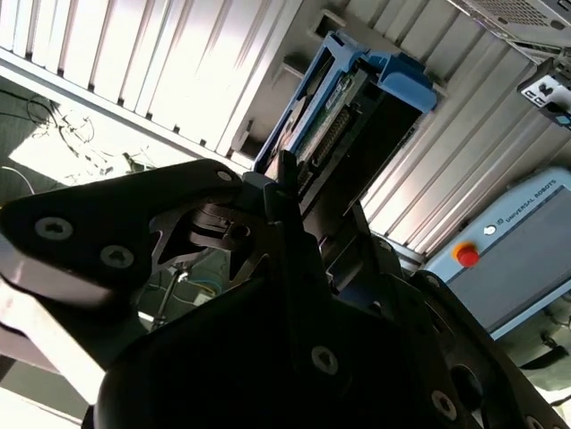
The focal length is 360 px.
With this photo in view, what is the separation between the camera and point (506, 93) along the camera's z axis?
0.456 meters

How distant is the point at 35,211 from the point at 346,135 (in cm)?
9.3

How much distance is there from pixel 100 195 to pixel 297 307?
0.170 feet

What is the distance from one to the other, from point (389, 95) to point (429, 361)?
0.080m

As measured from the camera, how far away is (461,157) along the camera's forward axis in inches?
19.82

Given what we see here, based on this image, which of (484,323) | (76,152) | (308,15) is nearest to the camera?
(308,15)

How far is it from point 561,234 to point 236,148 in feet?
1.642

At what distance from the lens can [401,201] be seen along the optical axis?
1.786 feet

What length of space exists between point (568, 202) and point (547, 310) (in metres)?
1.698

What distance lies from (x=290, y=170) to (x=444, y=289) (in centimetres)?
6.9

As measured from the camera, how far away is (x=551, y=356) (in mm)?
1958

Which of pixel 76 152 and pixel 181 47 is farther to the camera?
pixel 76 152

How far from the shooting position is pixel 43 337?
0.222 ft

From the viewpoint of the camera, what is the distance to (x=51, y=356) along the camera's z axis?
0.224ft

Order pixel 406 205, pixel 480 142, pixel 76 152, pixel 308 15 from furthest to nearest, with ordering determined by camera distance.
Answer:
1. pixel 76 152
2. pixel 406 205
3. pixel 480 142
4. pixel 308 15

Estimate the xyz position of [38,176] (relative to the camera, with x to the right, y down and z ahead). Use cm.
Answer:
(-102.0, -15.8, 145.1)

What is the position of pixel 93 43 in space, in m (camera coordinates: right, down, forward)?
(-0.238, -0.212, 0.434)

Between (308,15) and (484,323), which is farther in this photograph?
(484,323)

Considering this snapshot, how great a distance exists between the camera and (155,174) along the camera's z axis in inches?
3.79

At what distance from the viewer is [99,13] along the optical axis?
16.41 inches

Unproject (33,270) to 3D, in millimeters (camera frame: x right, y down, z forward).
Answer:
(-46, 10, 64)

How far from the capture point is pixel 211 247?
0.109 m

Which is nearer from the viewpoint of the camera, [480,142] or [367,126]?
[367,126]
